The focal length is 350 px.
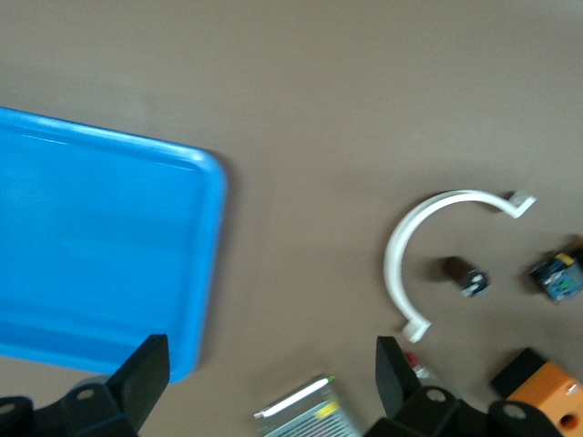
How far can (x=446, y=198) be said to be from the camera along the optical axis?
35.9 cm

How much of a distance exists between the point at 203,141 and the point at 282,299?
19.6 cm

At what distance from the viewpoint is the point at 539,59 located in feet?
1.164

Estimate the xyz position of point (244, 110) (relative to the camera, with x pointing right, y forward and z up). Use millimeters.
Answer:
(-51, 363, 115)

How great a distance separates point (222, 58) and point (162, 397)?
399mm

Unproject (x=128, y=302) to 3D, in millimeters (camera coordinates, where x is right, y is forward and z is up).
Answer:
(-191, 404, -92)

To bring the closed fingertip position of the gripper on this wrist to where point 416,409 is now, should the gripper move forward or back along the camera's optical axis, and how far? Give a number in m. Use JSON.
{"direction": "back", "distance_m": 0.065}

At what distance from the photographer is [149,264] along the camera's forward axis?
15.55 inches

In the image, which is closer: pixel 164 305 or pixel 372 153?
pixel 372 153

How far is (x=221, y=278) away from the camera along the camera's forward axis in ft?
1.311

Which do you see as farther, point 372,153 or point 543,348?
point 543,348

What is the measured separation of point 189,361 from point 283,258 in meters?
0.156

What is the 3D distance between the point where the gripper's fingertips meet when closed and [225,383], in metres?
0.306

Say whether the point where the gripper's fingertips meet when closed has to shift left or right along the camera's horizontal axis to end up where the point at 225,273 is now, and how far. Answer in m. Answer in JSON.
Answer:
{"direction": "left", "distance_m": 0.067}

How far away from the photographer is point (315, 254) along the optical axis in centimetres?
39.5

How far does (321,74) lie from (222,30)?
106 mm

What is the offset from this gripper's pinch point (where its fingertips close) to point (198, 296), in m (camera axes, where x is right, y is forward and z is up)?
(-0.092, 0.212, -0.017)

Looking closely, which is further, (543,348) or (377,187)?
(543,348)

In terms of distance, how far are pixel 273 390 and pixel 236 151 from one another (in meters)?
0.289

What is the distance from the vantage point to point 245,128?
36.7cm

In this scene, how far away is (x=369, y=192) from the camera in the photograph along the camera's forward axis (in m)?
0.381

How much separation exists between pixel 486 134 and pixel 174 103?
32.7 cm

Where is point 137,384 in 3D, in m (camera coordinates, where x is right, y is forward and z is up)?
(-0.055, 0.121, -0.056)

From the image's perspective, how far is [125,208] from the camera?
1.254 feet

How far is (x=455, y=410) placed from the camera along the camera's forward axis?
0.324ft
